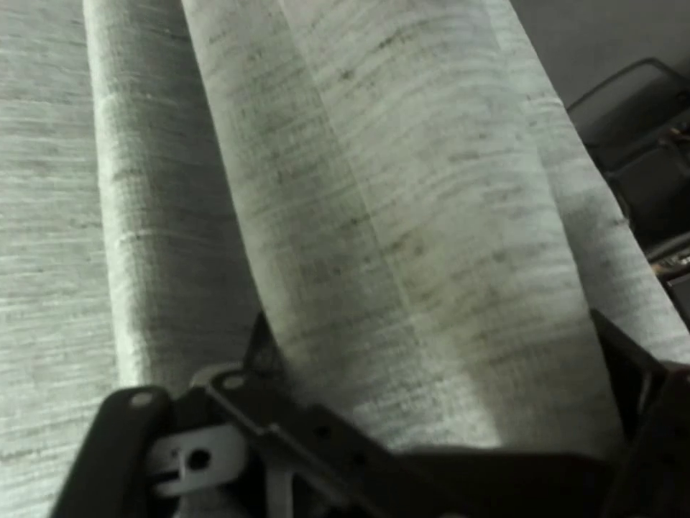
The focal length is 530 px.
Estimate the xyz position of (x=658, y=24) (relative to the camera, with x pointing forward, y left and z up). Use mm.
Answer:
(2299, -1323, 994)

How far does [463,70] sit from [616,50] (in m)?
2.674

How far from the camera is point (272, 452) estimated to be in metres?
0.094

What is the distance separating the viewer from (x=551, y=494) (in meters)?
0.087

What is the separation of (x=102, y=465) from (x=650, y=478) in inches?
3.44

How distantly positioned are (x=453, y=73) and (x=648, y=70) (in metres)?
2.889

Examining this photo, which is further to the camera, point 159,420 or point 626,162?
point 626,162

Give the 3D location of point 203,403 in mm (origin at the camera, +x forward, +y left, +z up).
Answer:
(113, 31, -32)

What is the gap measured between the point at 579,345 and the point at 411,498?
0.069 metres

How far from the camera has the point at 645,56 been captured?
2.453 meters

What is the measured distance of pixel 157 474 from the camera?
0.327 feet

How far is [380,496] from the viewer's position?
2.99 inches

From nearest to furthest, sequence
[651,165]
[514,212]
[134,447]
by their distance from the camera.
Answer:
[134,447], [514,212], [651,165]

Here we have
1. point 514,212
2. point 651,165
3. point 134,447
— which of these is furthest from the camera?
point 651,165

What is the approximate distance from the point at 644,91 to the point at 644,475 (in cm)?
305.9

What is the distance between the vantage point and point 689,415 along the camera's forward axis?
10.0 cm

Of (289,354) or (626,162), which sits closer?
(289,354)

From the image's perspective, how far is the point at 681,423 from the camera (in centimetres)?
9.7

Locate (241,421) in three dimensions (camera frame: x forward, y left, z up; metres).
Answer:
(0.102, 0.020, -0.031)

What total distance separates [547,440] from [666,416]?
0.029 metres

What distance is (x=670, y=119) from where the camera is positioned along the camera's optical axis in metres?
2.789

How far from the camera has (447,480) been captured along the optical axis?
90mm

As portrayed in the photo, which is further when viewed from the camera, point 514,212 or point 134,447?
point 514,212
